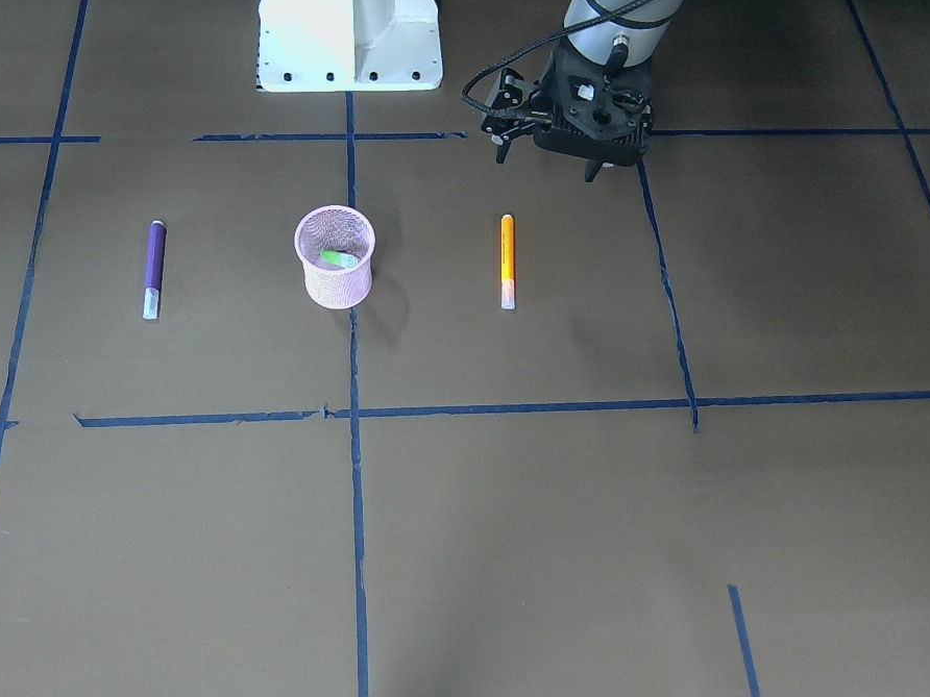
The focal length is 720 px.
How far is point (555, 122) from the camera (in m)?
0.545
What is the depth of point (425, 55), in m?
1.045
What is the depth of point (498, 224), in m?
0.946
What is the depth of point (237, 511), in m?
0.784
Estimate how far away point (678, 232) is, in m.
0.961
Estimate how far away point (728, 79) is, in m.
1.069
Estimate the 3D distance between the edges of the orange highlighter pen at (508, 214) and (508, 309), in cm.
13.3
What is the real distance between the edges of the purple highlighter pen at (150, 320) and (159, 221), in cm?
13.3
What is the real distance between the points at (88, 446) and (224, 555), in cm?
20.2
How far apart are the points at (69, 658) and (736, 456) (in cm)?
75.1
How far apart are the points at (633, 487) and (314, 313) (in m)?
0.425
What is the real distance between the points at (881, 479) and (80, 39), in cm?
119.8
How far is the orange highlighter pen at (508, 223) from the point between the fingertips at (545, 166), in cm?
22.0
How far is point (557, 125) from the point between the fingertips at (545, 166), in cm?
17.9
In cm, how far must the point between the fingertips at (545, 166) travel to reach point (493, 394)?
27.4
